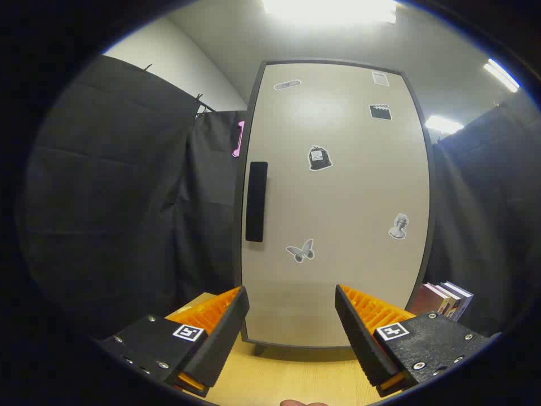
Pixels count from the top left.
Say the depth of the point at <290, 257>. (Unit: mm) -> 292 mm
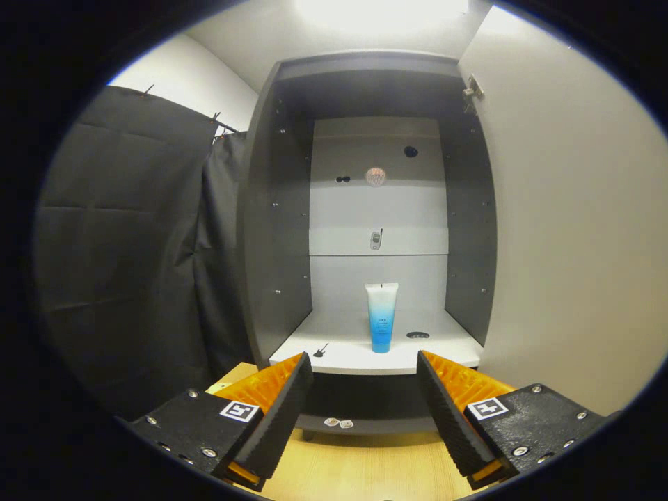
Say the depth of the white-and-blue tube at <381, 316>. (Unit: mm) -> 314 mm
